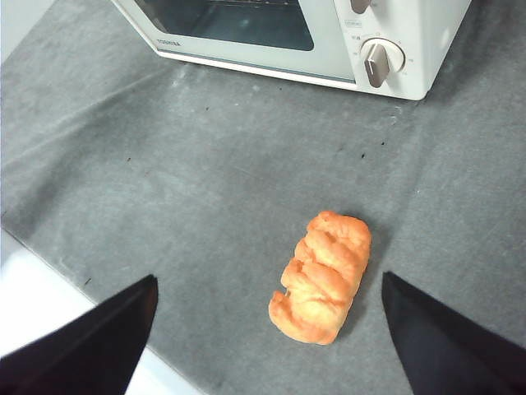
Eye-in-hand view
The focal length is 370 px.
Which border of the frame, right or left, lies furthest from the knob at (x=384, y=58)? left
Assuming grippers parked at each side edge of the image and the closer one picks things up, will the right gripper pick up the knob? yes
